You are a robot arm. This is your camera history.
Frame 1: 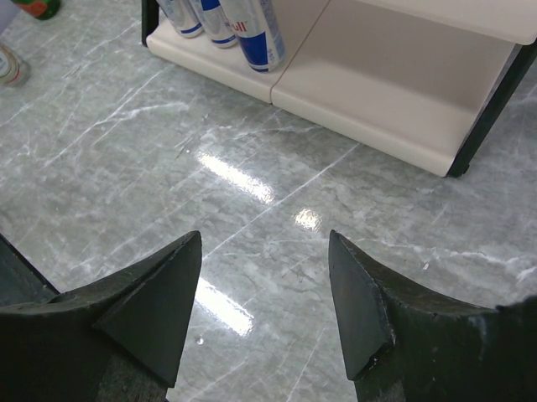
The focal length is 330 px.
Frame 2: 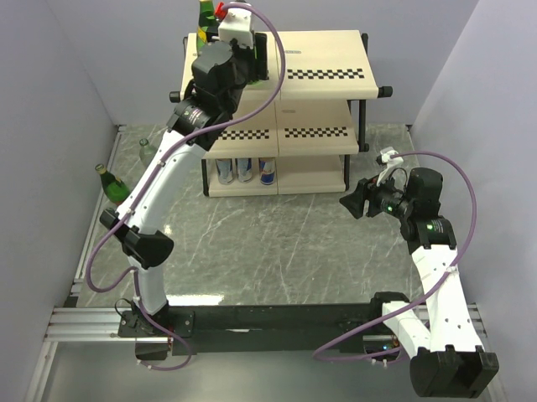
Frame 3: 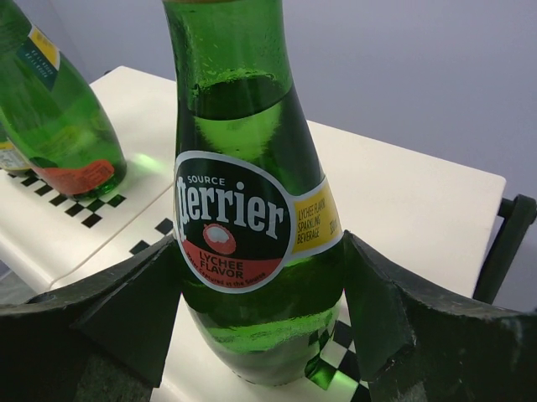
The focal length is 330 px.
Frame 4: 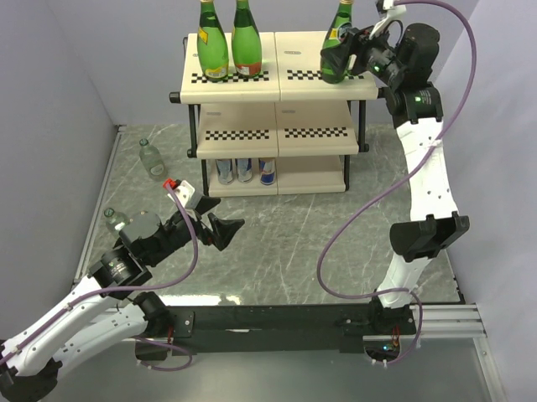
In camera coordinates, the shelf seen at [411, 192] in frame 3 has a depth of 246 millimetres.
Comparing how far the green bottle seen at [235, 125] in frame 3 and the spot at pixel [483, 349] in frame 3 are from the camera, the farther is the green bottle seen at [235, 125] in frame 3.
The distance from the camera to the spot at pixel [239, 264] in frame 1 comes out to 394 millimetres.
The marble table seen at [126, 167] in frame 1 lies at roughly 472 millimetres from the camera.
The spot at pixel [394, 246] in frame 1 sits 359 millimetres from the camera.
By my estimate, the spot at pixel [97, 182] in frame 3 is 265 millimetres from the camera.
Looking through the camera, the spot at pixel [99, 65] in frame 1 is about 544 millimetres away.
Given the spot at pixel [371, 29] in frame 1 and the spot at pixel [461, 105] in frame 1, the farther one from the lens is the spot at pixel [371, 29] in frame 1.
